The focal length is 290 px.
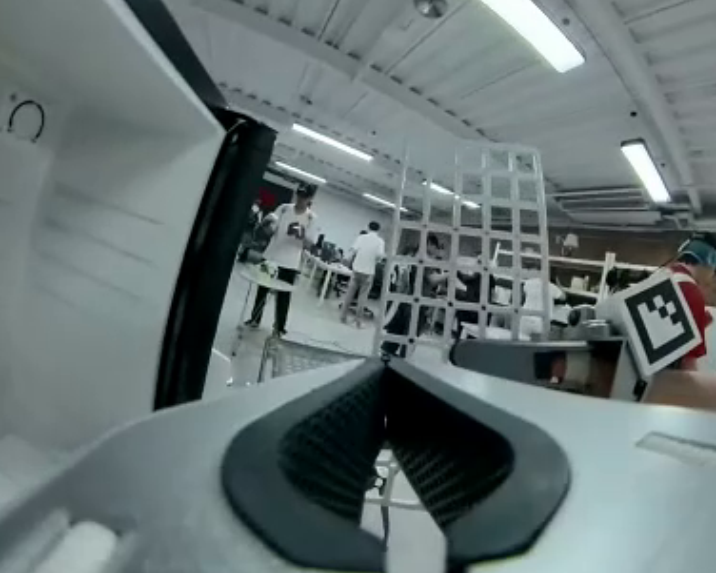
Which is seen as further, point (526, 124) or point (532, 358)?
point (526, 124)

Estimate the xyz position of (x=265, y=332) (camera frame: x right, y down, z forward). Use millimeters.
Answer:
(-948, 488, 2985)

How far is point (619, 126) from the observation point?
1766 millimetres

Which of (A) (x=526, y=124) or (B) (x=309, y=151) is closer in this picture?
(A) (x=526, y=124)

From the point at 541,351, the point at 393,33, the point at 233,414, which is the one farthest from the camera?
the point at 393,33

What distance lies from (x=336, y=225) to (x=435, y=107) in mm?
2293

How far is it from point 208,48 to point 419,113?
103.97 inches

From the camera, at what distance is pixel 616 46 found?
0.89 meters

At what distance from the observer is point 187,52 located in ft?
0.47

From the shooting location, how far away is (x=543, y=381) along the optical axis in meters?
0.19

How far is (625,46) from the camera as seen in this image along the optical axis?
0.86 metres

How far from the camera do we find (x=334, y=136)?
3.62 meters

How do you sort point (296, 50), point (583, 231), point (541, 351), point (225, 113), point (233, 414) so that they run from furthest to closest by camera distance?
point (583, 231) > point (296, 50) > point (225, 113) > point (541, 351) > point (233, 414)

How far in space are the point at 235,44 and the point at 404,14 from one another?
2186 mm

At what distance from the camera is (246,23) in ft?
5.98

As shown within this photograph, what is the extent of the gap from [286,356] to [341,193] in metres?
3.42

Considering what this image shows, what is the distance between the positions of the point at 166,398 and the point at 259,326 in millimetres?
2885

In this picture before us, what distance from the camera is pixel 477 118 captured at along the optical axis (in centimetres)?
264.3

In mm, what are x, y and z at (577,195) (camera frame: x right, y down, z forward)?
(3065, -1140, 3195)

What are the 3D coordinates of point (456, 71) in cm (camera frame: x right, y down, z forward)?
(86.3, -187.7, 197.8)

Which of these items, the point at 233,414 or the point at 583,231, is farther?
the point at 583,231

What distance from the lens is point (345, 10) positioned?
1608mm

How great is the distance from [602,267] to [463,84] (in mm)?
3034
